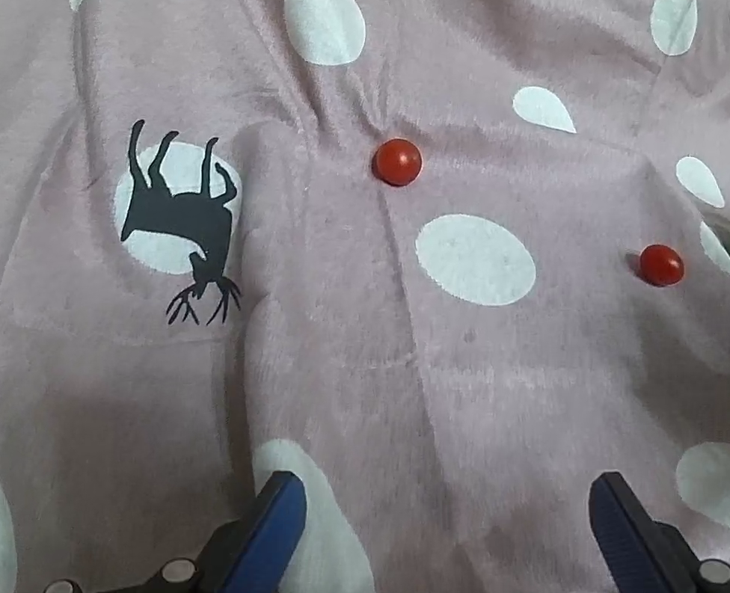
camera range to the point at (x=560, y=236) ... 10.5 inches
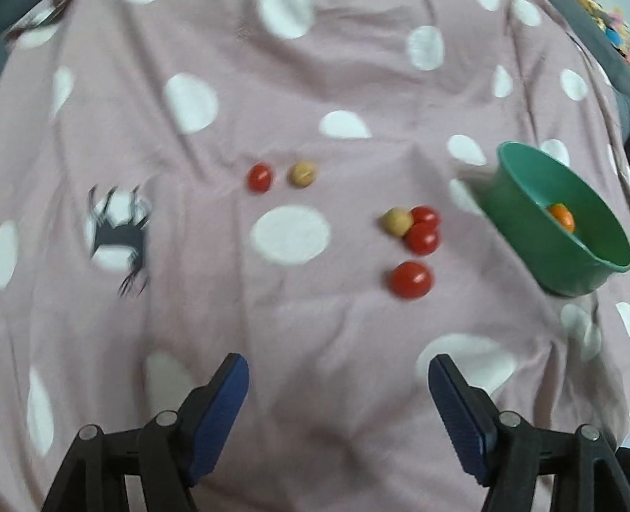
camera range to the red cherry tomatoes at (x=411, y=280) ... 8.3 inches
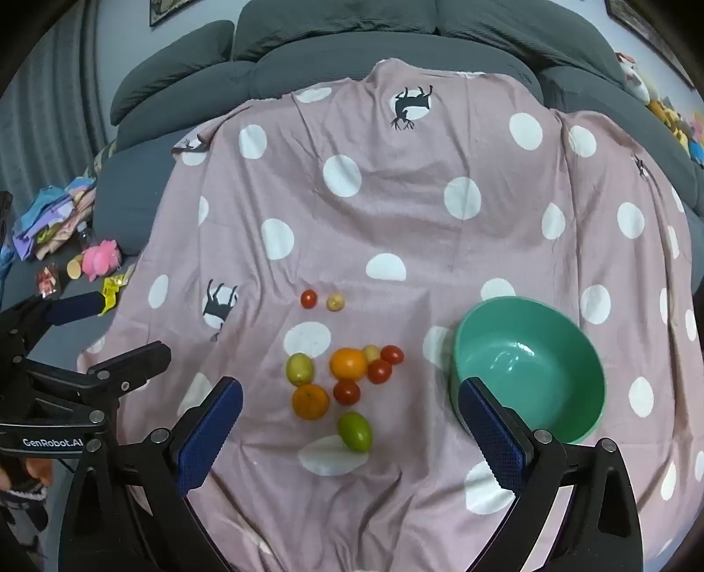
camera range to the point at (x=309, y=106) ... 15.0 inches
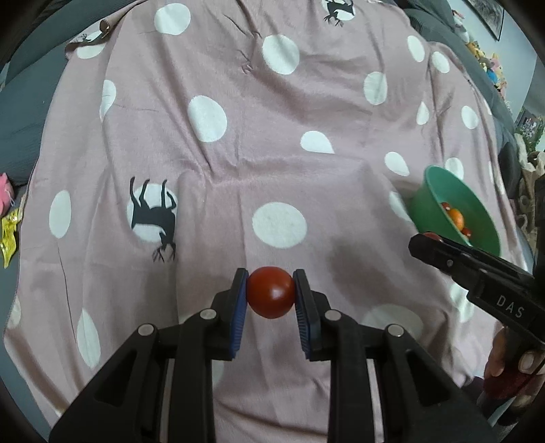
camera range to the point at (x=141, y=167) ... 8.5 inches
